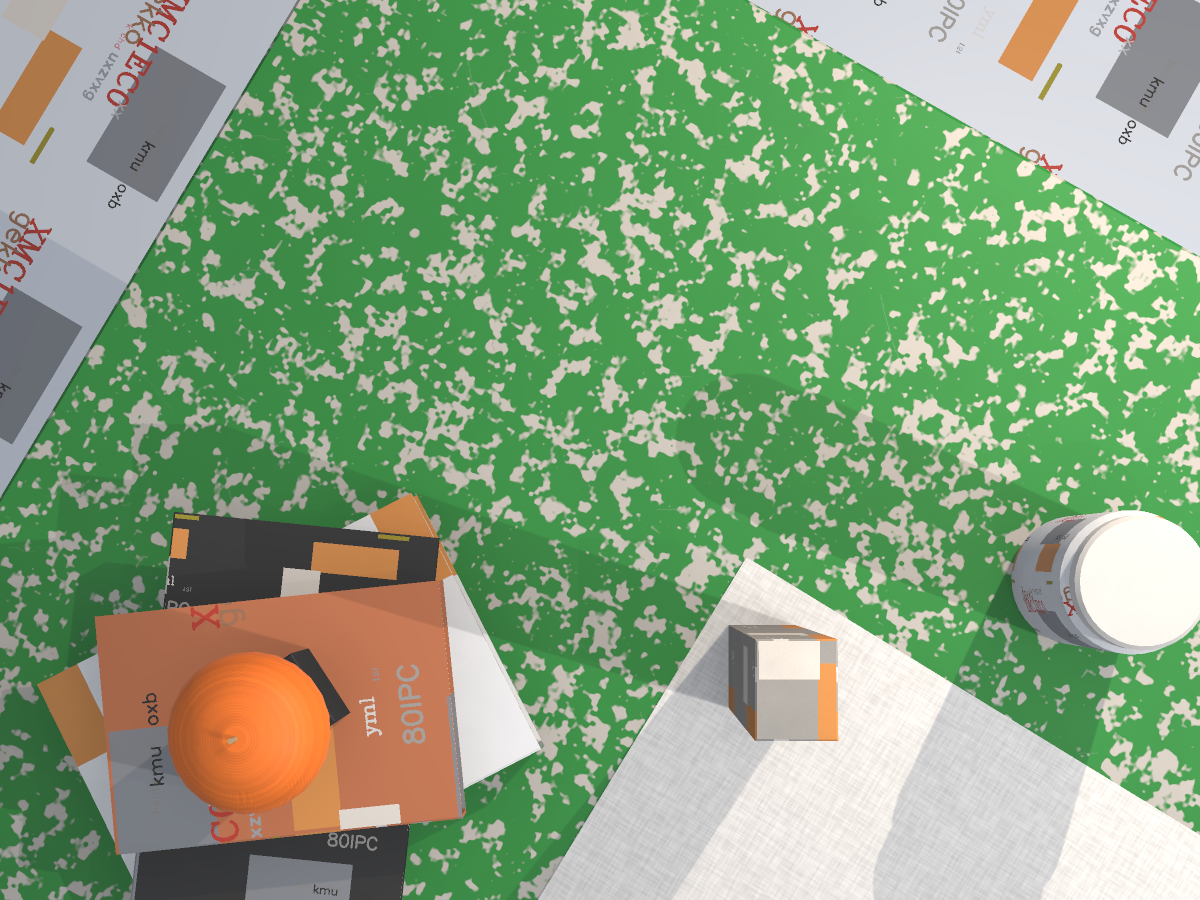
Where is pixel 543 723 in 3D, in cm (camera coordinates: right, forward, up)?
(-3.0, 101.9, -14.6)

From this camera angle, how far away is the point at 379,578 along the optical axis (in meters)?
0.983

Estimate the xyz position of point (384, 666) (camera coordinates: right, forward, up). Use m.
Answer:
(-0.108, 0.956, -0.108)

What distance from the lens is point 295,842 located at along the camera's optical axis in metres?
0.975

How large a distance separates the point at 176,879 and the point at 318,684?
0.474 ft

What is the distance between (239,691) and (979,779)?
0.407m

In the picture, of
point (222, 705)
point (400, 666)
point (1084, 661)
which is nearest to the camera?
point (222, 705)

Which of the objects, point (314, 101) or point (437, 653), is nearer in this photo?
point (437, 653)

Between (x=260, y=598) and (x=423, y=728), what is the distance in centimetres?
11.1

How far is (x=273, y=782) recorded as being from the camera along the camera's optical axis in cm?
84.1

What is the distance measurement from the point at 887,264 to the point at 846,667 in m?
0.218

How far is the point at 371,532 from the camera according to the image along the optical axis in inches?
38.75

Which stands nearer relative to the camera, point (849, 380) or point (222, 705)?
point (222, 705)

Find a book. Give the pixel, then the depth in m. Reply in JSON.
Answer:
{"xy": [369, 745], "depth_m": 0.953}

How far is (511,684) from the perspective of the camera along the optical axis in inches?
40.12

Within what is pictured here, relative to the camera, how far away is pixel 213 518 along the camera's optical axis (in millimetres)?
985

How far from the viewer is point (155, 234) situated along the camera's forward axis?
1709 mm

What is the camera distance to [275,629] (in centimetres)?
95.7
